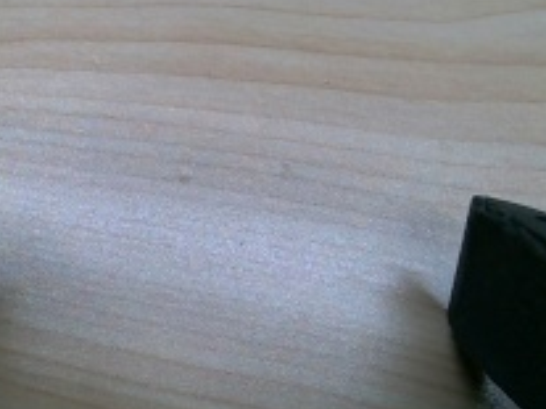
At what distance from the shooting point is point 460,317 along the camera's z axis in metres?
0.102

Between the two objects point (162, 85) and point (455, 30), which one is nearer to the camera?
point (162, 85)

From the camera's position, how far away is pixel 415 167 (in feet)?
0.402

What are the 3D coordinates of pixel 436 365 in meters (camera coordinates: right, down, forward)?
(0.027, 0.027, 0.105)

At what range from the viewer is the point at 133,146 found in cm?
11.4

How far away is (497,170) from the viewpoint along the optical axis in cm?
12.5

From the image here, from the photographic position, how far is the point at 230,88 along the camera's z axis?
12.4 cm

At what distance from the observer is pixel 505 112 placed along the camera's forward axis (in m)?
0.133

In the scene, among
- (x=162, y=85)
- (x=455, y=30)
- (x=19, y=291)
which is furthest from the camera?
(x=455, y=30)

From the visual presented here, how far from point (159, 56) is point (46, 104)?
0.027 m

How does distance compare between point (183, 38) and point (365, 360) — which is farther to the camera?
point (183, 38)

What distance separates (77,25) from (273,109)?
0.049 metres

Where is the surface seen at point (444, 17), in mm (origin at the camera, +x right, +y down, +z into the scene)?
(39, -44, 143)

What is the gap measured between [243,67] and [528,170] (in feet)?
0.202

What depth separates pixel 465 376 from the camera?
0.343 feet

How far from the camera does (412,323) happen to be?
0.107 m

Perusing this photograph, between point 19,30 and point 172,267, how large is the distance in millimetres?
67

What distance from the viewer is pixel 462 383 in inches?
4.09

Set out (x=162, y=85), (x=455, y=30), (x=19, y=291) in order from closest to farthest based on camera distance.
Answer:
(x=19, y=291) → (x=162, y=85) → (x=455, y=30)

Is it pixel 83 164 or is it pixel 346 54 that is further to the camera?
pixel 346 54

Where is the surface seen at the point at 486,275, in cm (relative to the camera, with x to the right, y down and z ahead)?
(2.9, 1.0, 8.8)
